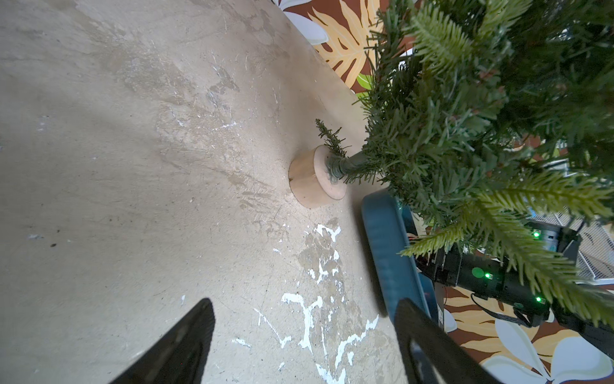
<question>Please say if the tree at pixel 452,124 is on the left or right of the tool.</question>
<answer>right</answer>
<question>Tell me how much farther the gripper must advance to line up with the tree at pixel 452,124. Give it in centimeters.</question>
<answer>6.6</answer>
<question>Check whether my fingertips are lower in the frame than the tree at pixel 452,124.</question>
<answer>yes</answer>
